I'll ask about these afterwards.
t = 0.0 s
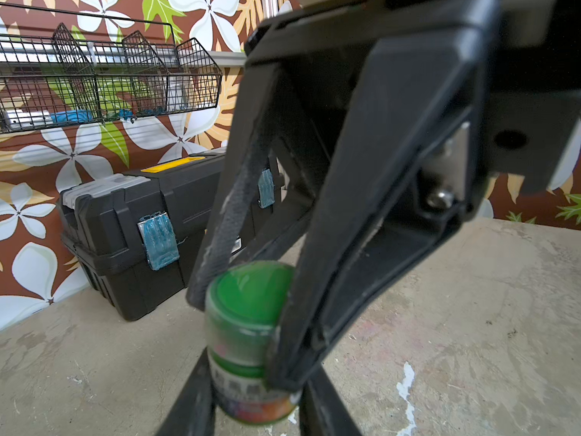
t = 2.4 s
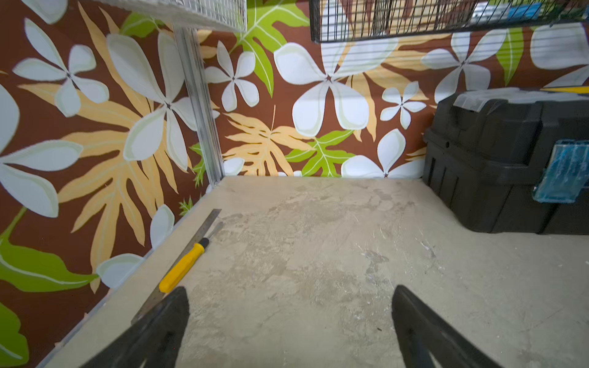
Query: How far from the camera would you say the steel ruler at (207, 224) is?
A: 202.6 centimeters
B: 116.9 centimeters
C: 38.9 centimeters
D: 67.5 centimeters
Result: C
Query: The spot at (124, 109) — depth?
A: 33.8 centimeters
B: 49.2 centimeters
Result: A
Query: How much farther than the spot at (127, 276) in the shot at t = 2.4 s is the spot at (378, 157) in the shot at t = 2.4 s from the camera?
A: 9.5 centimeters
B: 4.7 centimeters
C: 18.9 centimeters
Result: C
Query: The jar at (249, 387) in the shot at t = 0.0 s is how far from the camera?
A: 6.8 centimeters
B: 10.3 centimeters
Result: A
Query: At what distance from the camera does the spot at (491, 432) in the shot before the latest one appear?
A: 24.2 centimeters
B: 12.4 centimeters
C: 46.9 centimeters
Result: A
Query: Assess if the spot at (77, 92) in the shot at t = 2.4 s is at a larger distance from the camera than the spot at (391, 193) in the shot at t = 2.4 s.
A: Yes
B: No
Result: B
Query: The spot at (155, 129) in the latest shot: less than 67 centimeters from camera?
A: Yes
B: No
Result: A
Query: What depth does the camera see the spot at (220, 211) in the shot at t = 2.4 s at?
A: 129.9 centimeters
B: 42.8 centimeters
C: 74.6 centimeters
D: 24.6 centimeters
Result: B
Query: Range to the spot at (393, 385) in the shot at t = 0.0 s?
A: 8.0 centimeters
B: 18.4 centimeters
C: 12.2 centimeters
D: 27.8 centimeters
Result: D
